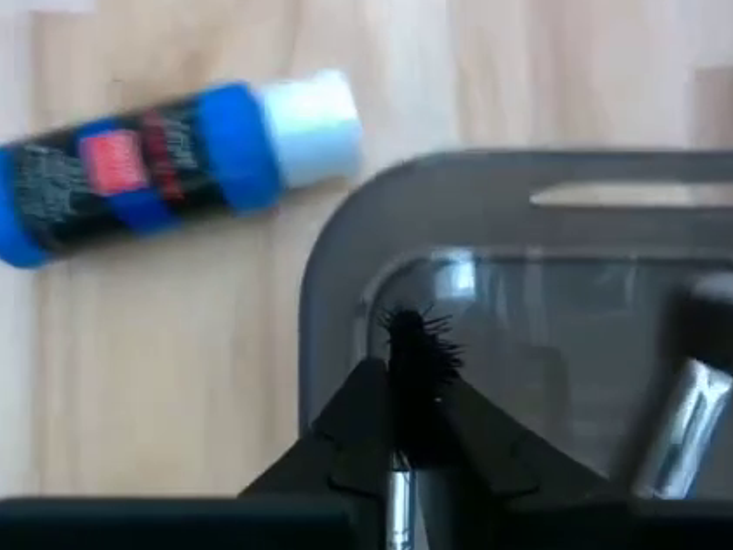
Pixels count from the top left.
the point at column 126, row 474 observed depth ... 17 cm
estimated depth of the point at column 321, row 261 ... 17 cm
lens-to-point at column 688, row 437 distance ... 16 cm
the point at column 394, row 120 depth estimate ... 17 cm
the point at column 648, row 355 observed depth ... 17 cm
the point at column 23, row 2 depth estimate ... 17 cm
dist the point at column 394, row 120 to the point at column 688, row 437 ... 13 cm
the point at column 324, row 399 observed depth ... 17 cm
